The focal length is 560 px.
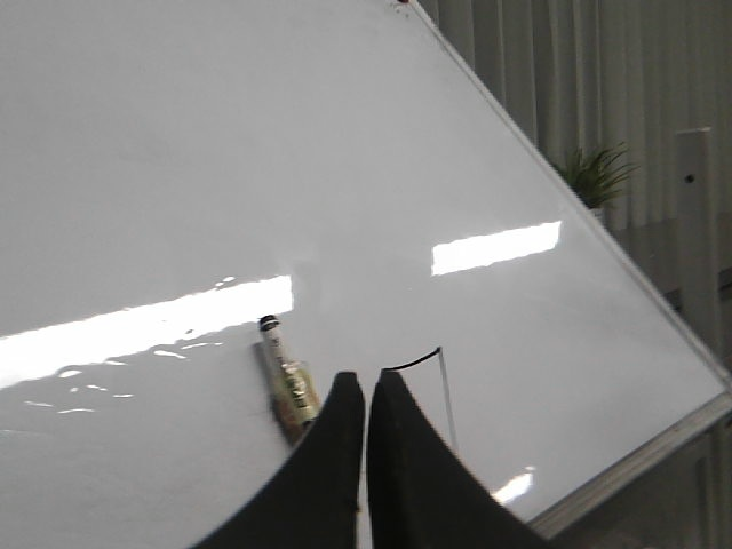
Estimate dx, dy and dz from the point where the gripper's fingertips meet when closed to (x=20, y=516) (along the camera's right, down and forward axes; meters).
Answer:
(-0.178, 0.103, 0.176)

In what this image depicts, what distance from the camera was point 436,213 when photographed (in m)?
0.594

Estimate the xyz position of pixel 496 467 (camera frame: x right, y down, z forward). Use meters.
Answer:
(0.101, 0.167, 0.440)

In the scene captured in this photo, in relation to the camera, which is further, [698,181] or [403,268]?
[698,181]

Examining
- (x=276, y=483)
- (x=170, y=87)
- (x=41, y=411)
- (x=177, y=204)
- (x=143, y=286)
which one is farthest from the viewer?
(x=170, y=87)

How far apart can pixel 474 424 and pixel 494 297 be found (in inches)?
5.67

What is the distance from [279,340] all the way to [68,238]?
16.3 cm

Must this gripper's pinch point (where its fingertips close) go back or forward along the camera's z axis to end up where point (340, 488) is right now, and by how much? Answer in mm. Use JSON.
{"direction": "back", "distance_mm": 44}

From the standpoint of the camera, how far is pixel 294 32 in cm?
67.2

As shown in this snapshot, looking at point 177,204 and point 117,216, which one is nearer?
point 117,216

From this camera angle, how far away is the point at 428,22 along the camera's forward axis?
864 millimetres

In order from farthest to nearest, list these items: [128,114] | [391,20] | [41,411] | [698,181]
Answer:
[391,20] > [698,181] > [128,114] > [41,411]

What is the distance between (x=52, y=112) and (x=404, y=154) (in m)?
0.342

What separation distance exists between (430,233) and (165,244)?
26.0cm

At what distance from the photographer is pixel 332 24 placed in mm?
724

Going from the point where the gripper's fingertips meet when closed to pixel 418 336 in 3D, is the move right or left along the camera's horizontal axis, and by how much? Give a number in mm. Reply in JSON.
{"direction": "right", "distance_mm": 44}

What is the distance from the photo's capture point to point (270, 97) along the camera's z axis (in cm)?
58.2

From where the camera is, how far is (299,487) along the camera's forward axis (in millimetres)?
72

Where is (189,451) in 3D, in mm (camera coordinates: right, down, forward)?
(-109, 122, 348)

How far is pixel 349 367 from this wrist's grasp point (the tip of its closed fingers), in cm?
32.4

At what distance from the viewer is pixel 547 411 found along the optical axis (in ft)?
1.633

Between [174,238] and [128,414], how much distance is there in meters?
0.140

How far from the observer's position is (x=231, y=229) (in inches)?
18.23

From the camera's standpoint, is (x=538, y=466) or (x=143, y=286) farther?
(x=538, y=466)

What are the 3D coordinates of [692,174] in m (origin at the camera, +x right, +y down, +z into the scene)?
(0.376, -0.089, 0.658)

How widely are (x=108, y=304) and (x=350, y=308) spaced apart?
0.183 m

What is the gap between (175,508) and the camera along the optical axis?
327 mm
